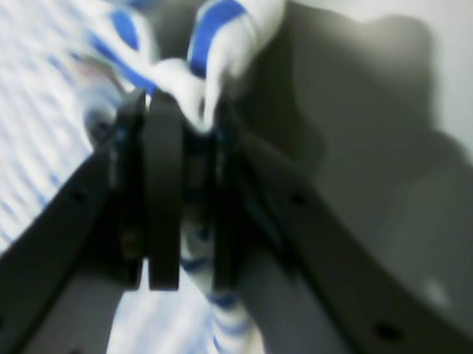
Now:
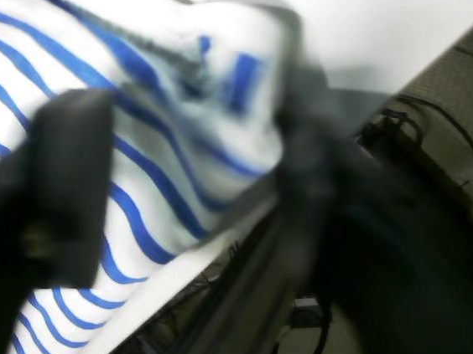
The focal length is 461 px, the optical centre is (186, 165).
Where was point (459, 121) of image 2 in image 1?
out of view
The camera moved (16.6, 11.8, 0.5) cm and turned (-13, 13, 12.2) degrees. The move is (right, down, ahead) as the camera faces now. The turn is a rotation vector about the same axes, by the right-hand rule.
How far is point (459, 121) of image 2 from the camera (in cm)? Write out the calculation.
Match in image 1: out of view, so can't triangulate
Depth ≈ 70.0 cm
